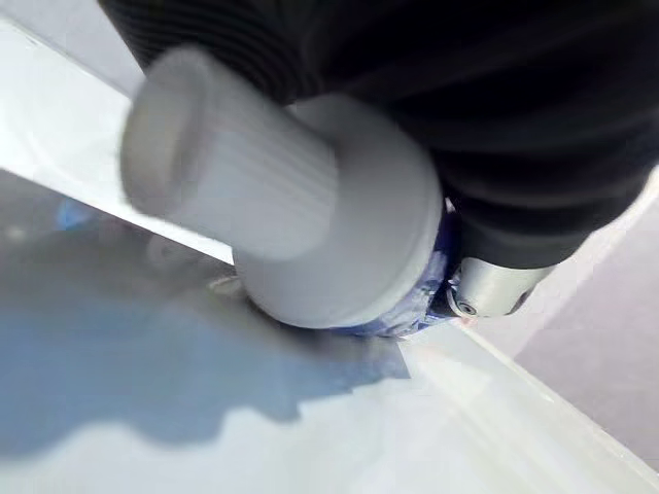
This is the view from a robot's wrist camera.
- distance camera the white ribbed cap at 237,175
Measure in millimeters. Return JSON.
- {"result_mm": 52}
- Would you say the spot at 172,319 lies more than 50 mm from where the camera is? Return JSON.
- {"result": true}
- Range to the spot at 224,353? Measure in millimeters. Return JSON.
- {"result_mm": 73}
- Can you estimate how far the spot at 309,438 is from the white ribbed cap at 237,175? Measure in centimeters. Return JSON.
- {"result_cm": 5.6}
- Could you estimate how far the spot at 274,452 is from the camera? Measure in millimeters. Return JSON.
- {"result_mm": 59}
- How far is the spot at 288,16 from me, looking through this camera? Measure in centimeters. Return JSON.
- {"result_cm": 6.5}
